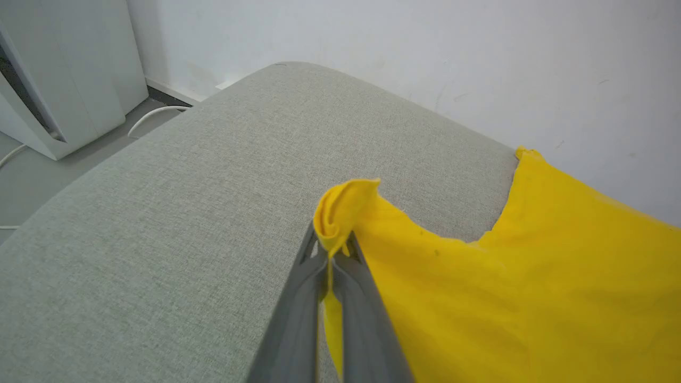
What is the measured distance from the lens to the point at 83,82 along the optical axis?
564mm

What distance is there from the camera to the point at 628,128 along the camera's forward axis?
466 mm

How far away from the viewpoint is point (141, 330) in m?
0.139

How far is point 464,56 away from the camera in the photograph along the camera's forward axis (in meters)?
0.486

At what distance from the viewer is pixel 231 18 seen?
23.18 inches

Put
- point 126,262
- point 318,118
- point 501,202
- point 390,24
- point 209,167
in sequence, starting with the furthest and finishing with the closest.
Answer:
point 390,24 → point 318,118 → point 501,202 → point 209,167 → point 126,262

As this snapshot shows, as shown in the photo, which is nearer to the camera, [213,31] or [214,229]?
[214,229]

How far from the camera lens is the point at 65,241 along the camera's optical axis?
0.527 ft

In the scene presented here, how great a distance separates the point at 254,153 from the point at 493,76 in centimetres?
48.3

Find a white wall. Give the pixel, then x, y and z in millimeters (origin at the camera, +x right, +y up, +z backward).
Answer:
(425, 52), at (170, 256, -507)

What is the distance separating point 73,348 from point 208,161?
0.147 metres

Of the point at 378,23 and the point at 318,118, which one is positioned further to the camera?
the point at 378,23

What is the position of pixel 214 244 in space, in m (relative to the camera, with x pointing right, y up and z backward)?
(-0.084, -0.041, -0.177)

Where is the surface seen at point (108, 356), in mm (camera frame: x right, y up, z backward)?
(-118, -89, -128)

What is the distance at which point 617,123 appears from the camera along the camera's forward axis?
46.7cm

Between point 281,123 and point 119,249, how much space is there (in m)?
0.181

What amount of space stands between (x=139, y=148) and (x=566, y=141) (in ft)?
2.330

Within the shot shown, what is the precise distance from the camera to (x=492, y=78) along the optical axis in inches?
19.46
